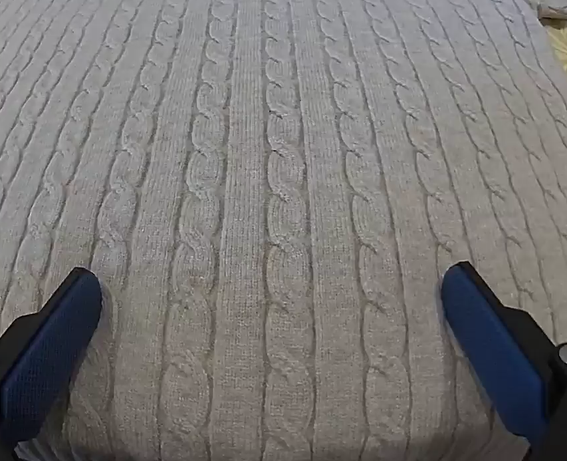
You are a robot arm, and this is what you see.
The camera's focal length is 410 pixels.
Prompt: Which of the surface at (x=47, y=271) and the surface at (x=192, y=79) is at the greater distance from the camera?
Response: The surface at (x=192, y=79)

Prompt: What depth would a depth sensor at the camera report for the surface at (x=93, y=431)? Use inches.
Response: 3.5 inches

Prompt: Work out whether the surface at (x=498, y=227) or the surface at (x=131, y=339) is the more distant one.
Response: The surface at (x=498, y=227)

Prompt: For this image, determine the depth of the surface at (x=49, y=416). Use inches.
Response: 3.5 inches

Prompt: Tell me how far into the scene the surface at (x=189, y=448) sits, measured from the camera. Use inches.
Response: 3.6 inches

